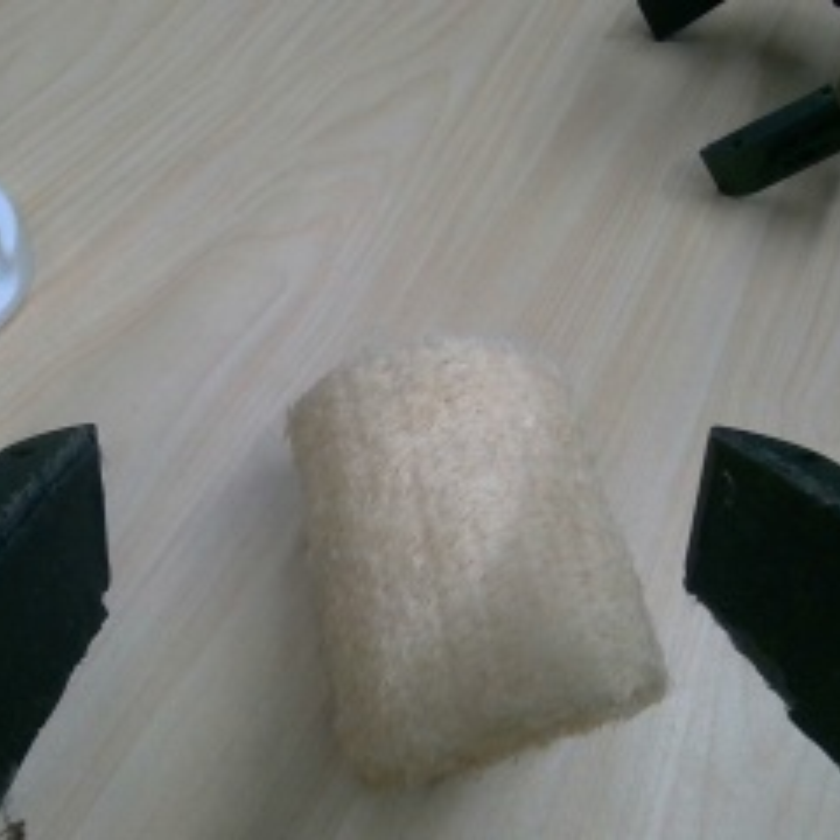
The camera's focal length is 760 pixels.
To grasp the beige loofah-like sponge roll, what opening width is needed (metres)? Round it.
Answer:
0.06
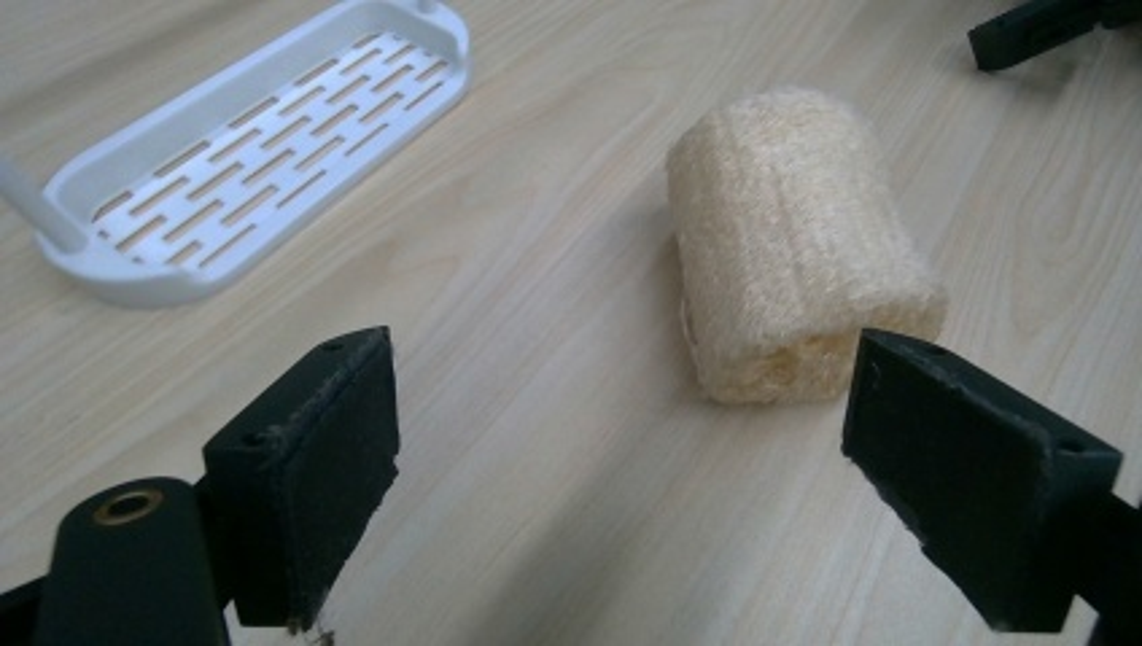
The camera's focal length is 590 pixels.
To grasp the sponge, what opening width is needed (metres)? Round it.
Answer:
0.06
